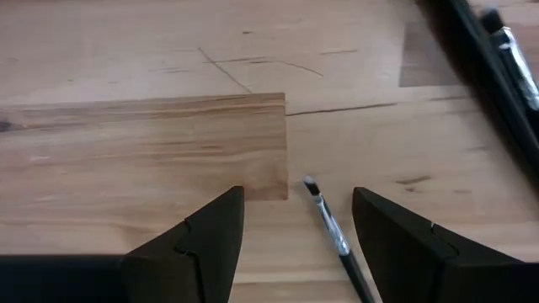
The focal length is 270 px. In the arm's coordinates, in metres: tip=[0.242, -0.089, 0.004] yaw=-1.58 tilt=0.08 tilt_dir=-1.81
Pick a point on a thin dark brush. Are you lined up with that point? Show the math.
Thin dark brush: at (330, 229)
Spot straight below the gripper: (291, 186)
Offset right in the picture ≈ 0.018 m
Offset up in the picture ≈ -0.023 m
Picture right, in the arm's axes = (cos(yaw), sin(yaw)) = (cos(-1.58), sin(-1.58)) = (-0.009, -1.000)
Picture up, in the arm's axes = (-sin(yaw), cos(yaw)) = (1.000, -0.009)
Move = offset right * picture right + offset up * picture up = 0.018 * (-0.009, -1.000) + (-0.023) * (1.000, -0.009) = (-0.023, -0.018) m
New position = tip + move = (0.242, -0.089) + (-0.023, -0.018) = (0.219, -0.107) m
Distance to move = sqrt((-0.023)^2 + (-0.018)^2) = 0.029 m
Lined up (within 0.02 m)? 0.029 >= 0.02, so no
